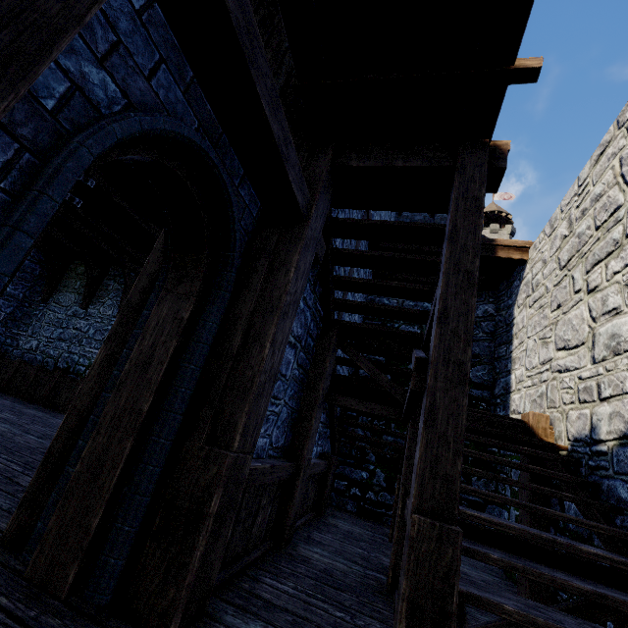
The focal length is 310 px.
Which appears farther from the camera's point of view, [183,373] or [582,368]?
[582,368]

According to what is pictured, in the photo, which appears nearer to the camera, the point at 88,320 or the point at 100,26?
the point at 100,26

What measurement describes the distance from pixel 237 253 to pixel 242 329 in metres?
0.61

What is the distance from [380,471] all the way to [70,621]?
6.30 meters

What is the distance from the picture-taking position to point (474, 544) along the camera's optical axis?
2377mm

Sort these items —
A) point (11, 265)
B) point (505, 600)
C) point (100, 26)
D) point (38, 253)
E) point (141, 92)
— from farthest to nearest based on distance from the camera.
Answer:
point (38, 253), point (505, 600), point (141, 92), point (100, 26), point (11, 265)

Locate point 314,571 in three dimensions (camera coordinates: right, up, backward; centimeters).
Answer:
(1, -267, -325)

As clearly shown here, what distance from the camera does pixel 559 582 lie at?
2.05 m

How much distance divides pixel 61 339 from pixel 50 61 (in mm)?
12571

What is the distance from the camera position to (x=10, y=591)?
182 centimetres

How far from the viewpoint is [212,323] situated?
2.40 metres

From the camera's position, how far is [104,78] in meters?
1.46

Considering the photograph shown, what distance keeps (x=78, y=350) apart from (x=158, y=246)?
9.76 meters

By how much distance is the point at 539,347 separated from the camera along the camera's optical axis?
530 centimetres

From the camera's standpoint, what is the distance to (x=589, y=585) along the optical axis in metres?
2.09

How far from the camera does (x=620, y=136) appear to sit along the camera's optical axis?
3.88 metres

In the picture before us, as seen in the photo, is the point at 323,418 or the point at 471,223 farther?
the point at 323,418

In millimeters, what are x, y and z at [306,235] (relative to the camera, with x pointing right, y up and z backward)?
(-66, 702, -2824)

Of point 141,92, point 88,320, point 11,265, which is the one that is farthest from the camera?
point 88,320

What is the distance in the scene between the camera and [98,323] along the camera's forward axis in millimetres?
10680

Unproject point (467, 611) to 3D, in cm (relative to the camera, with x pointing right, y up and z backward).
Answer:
(163, -317, -334)

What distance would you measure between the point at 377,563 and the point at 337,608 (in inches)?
65.5

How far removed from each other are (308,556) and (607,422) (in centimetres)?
356
